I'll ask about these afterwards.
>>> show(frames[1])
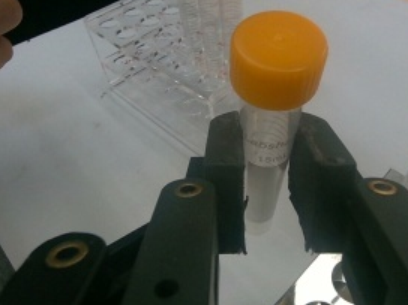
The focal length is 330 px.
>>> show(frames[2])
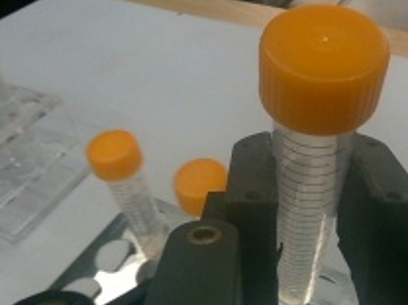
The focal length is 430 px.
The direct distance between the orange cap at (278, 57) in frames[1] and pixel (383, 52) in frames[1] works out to 33.4 centimeters.
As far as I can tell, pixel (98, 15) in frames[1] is 28.7 centimeters from the camera.
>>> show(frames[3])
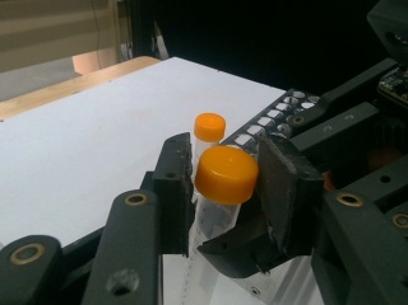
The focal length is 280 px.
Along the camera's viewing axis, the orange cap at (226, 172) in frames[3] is 9.2 centimeters out.
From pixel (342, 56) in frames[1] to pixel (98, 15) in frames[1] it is 24.1 centimeters.
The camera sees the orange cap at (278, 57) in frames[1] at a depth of 5.8 centimeters.
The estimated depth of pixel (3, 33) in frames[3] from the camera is 129.0 centimeters.
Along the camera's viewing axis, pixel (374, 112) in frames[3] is 11.9 centimeters out.
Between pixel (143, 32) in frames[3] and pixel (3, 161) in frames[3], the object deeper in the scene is pixel (143, 32) in frames[3].
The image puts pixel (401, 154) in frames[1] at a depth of 24.5 centimeters.
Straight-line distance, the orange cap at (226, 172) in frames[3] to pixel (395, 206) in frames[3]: 6.0 centimeters.
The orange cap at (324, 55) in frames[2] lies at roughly 5.7 centimeters from the camera.
